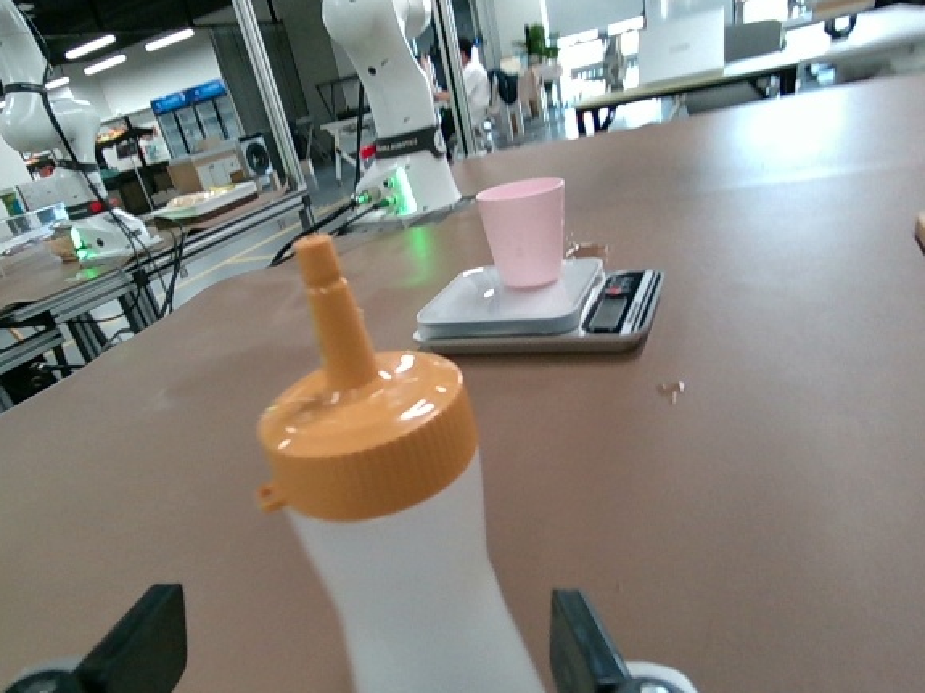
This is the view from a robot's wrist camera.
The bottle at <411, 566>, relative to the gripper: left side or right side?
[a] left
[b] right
[b]
